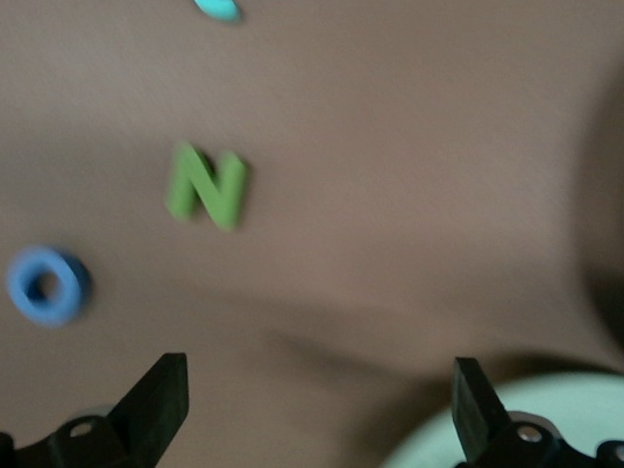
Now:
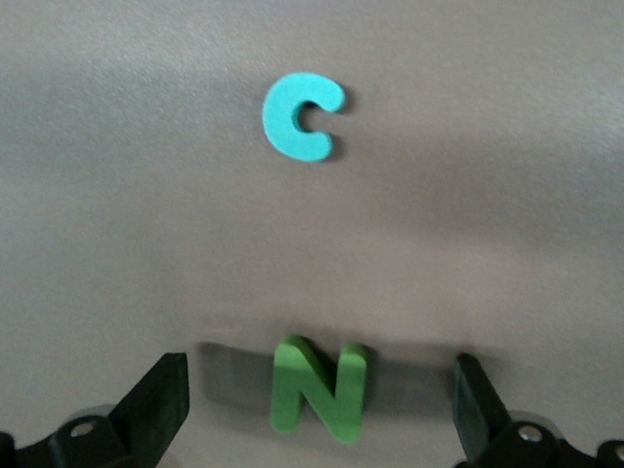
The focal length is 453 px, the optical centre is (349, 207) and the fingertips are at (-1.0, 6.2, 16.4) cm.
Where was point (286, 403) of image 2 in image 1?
[180, 188]
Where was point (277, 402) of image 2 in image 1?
[172, 185]
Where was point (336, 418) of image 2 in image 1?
[219, 208]
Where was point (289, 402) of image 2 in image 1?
[182, 187]
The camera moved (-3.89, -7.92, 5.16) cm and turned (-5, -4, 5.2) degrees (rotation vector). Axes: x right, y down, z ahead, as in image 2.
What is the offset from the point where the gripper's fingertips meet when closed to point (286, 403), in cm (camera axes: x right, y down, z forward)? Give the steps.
Match in image 1: (180, 188)
Lens distortion: small
With the camera's turn undone = (180, 188) rotated by (5, 4, -5.2) degrees = (211, 163)
Shift in y = 163 - 403 = -240 px
Pixels from centre = 163 - 207 = -44 px
Depth = (focal length * move down - pixels from centre * move ahead) / shift = (453 * (-7.92) - (-44) * 5.16) / (-240) = (-3587.76 - (-227.04)) / (-240) = -3360.72 / (-240) = 14.0 cm
Right of the camera = (x - centre x) * depth / focal length = (286 - 349) * 14.0 / 453 = -1.9 cm
Down from the camera = (y - centre y) * depth / focal length = (403 - 207) * 14.0 / 453 = 6.1 cm
From the fingertips = (right, down, depth) - fingertips = (-1.9, 6.1, 14.0) - (-1.0, 6.2, 16.4) = (-0.9, -0.1, -2.4) cm
Is that point where the fingertips would close? yes
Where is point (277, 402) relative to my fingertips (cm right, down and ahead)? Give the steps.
Match in image 1: (172, 185)
Lens distortion: small
With the camera's turn undone = (172, 185) rotated by (5, 4, -5.2) degrees = (204, 161)
Shift in y = 161 - 402 = -241 px
Pixels from centre = 161 - 207 = -46 px
Depth = (focal length * move down - pixels from centre * move ahead) / shift = (453 * (-7.92) - (-46) * 5.16) / (-241) = (-3587.76 - (-237.36)) / (-241) = -3350.4 / (-241) = 13.9 cm
Right of the camera = (x - centre x) * depth / focal length = (277 - 349) * 13.9 / 453 = -2.2 cm
Down from the camera = (y - centre y) * depth / focal length = (402 - 207) * 13.9 / 453 = 6.0 cm
From the fingertips = (right, down, depth) - fingertips = (-2.2, 6.0, 13.9) - (-1.0, 6.2, 16.4) = (-1.2, -0.2, -2.5) cm
Is that point where the fingertips would close? yes
